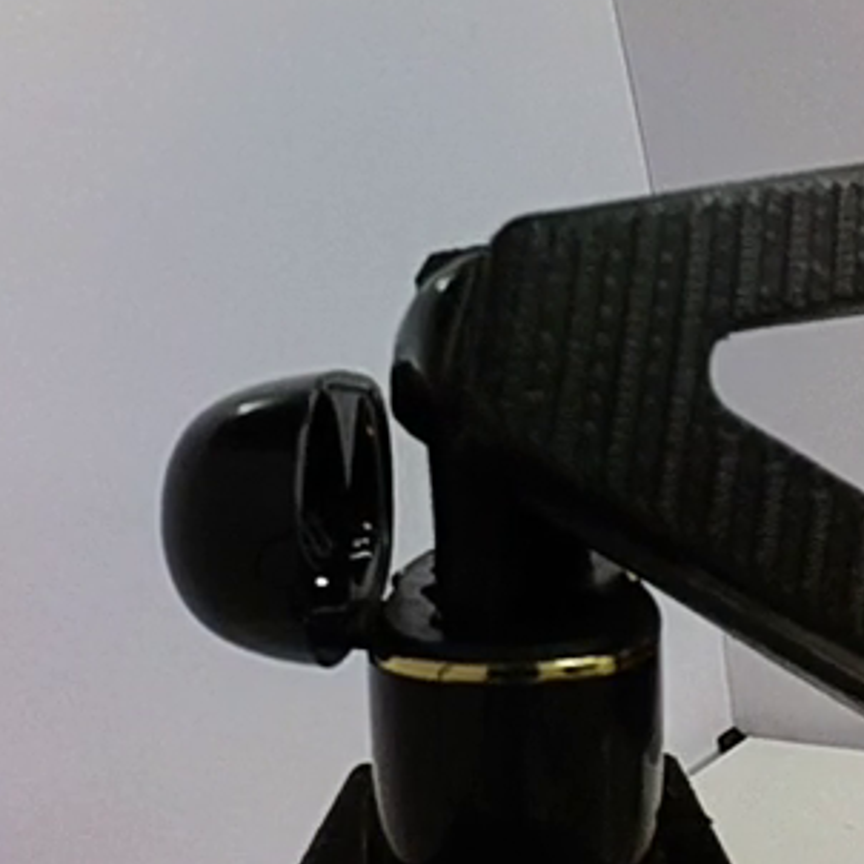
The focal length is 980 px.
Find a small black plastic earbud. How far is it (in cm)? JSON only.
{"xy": [281, 470], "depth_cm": 6.2}
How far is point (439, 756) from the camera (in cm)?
6.1
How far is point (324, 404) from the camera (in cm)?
6.7
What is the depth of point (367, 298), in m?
0.741
